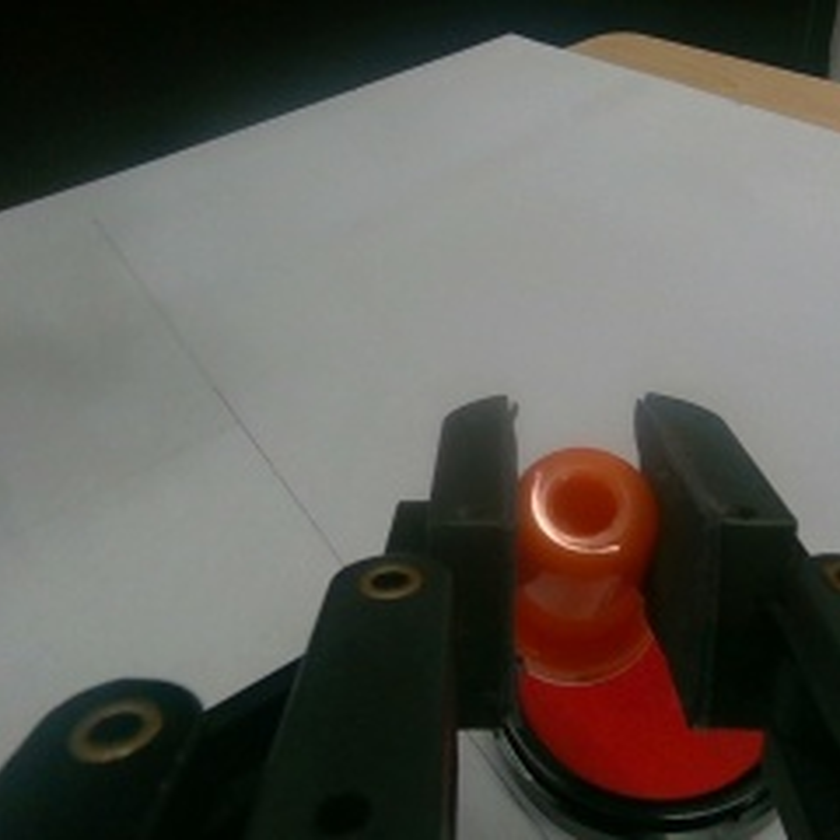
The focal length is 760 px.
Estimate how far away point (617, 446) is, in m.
0.220
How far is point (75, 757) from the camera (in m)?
0.053
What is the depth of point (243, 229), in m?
0.346
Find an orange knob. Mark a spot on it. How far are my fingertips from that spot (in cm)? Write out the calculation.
Where the fingertips would meet: at (570, 463), depth ≈ 11.2 cm
Orange knob: at (586, 505), depth ≈ 9.2 cm
Forward = object depth − fingertip depth = 9.2 − 11.2 = -2.0 cm
Right of the fingertips ≈ 0.0 cm
Down from the fingertips ≈ 0.4 cm
Total distance = √(forward² + right² + down²) = √((-2.0)² + 0.0² + 0.4²) = 2.0 cm
